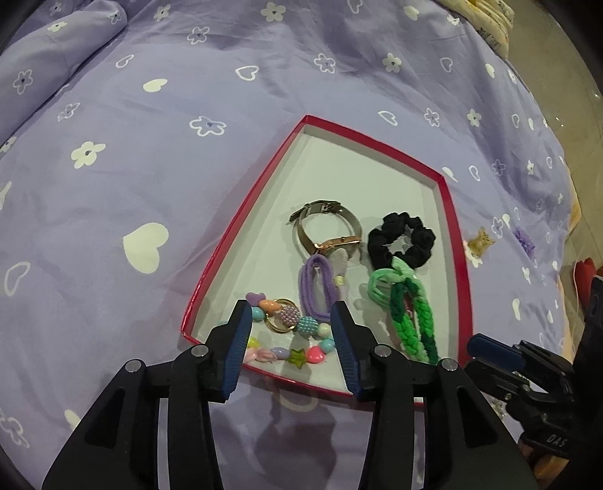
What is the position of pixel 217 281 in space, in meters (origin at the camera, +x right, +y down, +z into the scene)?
(-0.049, 0.022, 0.151)

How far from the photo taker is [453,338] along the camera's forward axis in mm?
164

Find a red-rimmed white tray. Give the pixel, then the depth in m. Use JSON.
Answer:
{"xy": [264, 211], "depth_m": 0.197}

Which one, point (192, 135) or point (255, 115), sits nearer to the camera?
point (192, 135)

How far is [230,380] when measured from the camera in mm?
72

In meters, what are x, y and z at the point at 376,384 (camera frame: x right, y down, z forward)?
(0.029, 0.046, 0.065)

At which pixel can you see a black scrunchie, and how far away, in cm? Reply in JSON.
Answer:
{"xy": [401, 241], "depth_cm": 20.6}

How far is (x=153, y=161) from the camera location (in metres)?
0.18

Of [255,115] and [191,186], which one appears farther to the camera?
[255,115]

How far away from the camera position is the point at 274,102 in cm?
27.8

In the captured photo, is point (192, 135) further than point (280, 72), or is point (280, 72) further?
point (280, 72)

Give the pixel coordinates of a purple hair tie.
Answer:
[317,287]

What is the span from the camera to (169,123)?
0.682ft

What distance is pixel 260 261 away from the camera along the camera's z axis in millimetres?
173

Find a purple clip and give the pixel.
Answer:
[524, 239]

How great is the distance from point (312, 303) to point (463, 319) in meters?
0.15

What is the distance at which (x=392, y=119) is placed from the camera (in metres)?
0.33

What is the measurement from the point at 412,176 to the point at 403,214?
108 mm

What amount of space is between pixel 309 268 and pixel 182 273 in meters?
0.09

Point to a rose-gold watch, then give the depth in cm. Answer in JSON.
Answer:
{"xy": [328, 226], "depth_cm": 20.6}

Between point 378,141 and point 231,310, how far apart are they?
0.27m

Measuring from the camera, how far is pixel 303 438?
0.11 m

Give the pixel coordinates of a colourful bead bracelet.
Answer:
(286, 327)
